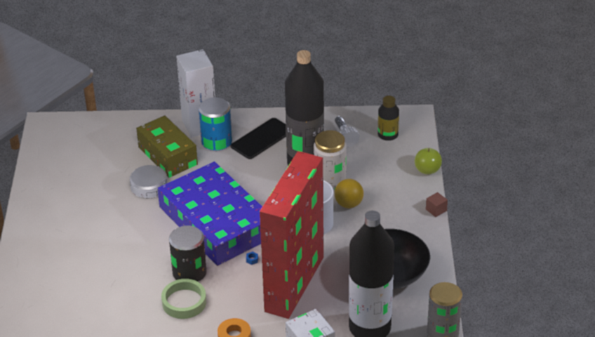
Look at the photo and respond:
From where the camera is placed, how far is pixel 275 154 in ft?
11.28

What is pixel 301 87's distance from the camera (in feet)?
10.60

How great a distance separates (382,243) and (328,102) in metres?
1.84

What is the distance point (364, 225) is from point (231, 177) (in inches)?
21.53

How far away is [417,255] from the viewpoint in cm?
314.0

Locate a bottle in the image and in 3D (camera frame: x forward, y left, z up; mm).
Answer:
(388, 119), at (3429, -214, 115)

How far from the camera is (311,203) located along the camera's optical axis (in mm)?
2987

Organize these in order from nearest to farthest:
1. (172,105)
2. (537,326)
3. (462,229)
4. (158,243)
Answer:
(158,243)
(537,326)
(462,229)
(172,105)

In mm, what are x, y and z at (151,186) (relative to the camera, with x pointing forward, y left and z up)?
(3309, 332, -41)

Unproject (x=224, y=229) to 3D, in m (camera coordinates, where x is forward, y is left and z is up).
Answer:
(3.159, 0.157, -0.133)

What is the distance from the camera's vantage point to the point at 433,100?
4643 millimetres

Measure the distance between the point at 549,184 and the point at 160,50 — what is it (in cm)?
139.5

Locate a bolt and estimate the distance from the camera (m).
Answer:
[347, 132], 3.425 m

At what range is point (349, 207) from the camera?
3270 mm

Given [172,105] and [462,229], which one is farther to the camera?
[172,105]

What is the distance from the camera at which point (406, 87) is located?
4695 millimetres

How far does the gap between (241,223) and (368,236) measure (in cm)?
43.5

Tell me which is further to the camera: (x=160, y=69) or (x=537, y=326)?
(x=160, y=69)

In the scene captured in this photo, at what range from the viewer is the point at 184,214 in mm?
3199
